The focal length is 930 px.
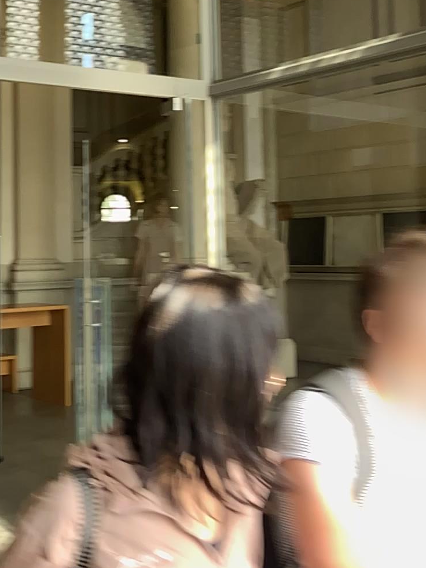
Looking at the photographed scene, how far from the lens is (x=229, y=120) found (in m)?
3.76

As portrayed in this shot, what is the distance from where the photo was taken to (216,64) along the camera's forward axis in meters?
3.73

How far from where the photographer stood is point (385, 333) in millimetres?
1618

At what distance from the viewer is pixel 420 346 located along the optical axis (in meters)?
1.61

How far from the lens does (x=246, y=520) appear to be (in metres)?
1.41

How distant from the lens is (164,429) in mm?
1336

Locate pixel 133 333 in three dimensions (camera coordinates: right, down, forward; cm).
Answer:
(-12, 7, 137)

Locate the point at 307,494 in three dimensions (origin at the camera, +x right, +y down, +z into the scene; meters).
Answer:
(0.14, 0.31, 1.44)

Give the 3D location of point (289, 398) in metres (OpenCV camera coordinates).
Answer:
(0.14, 0.20, 1.72)

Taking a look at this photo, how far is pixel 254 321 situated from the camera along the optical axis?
4.44 ft

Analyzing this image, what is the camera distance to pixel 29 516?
4.43 feet

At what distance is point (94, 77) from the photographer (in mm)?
3507
